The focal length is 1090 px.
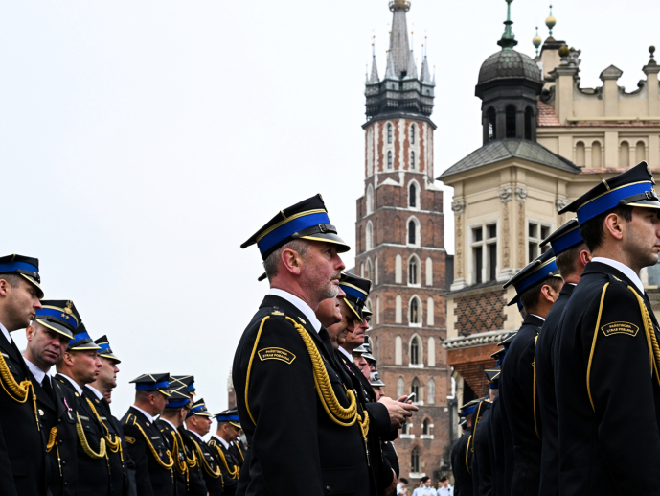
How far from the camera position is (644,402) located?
427 cm

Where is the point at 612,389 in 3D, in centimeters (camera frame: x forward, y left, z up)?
(428, -112, -56)

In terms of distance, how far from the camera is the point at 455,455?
14.2 m

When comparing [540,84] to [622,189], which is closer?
[622,189]

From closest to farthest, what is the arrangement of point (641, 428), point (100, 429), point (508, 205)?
1. point (641, 428)
2. point (100, 429)
3. point (508, 205)

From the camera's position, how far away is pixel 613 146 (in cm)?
3178

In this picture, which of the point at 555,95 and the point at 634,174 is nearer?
the point at 634,174

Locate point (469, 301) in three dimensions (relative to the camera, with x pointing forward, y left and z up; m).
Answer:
(31.28, -4.02, -1.54)

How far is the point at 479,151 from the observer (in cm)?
3226

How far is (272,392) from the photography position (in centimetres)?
441

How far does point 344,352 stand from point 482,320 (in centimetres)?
2397

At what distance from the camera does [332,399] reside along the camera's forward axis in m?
4.63

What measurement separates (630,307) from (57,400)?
4551 millimetres

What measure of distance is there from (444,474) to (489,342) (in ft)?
95.9

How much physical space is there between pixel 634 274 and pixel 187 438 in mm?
10610

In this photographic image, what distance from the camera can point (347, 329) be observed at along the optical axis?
7.74 m

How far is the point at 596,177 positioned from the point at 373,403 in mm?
27443

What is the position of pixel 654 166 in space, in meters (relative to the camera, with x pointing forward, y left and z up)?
(31.43, -9.42, 2.36)

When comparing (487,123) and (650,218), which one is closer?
(650,218)

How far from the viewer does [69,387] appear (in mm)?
9175

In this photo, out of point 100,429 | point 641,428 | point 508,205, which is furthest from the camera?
point 508,205

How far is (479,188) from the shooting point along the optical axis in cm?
3163

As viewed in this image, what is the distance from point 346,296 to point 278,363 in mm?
3385
